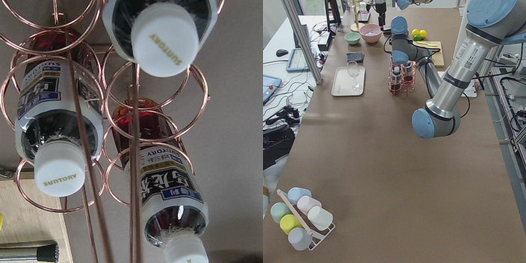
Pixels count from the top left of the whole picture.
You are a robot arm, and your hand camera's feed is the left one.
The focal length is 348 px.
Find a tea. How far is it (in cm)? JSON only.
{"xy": [161, 29], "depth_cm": 19.0}
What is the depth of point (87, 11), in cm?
34.9
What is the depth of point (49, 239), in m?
0.60
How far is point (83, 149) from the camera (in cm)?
25.0
